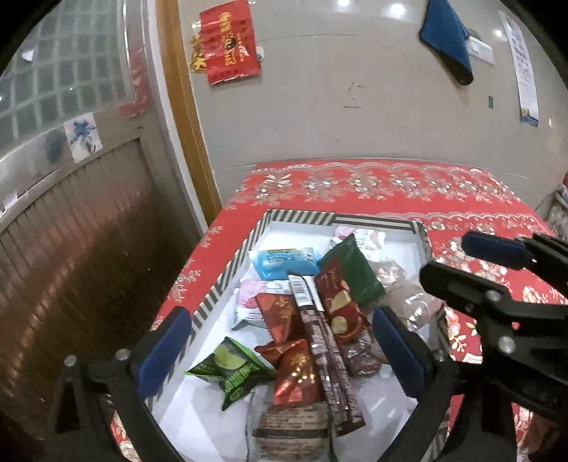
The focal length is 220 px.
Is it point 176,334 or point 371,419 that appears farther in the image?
point 371,419

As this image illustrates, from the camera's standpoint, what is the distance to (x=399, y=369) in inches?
2.84

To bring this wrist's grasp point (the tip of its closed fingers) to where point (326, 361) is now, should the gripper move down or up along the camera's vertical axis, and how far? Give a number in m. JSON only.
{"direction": "down", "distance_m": 0.047}

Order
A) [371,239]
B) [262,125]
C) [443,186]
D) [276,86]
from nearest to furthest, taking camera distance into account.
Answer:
[371,239], [443,186], [276,86], [262,125]

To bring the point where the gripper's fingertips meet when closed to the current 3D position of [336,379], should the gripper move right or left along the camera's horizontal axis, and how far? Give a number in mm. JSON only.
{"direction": "right", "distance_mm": 39}

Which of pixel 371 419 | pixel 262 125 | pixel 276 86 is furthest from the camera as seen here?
pixel 262 125

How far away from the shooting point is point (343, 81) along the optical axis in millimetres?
463

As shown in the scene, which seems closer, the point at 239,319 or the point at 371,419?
the point at 371,419

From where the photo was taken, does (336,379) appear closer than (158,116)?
Yes

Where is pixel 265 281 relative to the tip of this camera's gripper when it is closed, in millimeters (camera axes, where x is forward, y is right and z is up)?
(97, -15, -4)

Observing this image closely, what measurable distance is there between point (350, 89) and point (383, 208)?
1.286ft

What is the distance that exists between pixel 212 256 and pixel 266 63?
0.548 meters

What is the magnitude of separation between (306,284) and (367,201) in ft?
0.856

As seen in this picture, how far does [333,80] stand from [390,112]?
0.622 feet

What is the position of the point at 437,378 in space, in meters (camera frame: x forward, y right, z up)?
(0.050, 0.055, -0.047)

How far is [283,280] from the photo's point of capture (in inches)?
9.00

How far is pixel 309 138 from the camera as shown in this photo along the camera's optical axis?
1.919ft

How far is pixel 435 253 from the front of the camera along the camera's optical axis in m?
0.249

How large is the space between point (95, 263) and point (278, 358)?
1.252 ft

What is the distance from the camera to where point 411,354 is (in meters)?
0.066

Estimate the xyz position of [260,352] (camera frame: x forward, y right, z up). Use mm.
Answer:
(159, -16, -86)

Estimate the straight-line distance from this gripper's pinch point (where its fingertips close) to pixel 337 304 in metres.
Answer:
0.061

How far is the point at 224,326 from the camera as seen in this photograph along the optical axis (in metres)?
0.210

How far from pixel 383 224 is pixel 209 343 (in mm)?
254

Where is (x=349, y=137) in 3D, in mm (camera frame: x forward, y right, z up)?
(565, 205, 317)

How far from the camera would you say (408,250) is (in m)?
0.256

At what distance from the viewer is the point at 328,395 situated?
0.116 metres
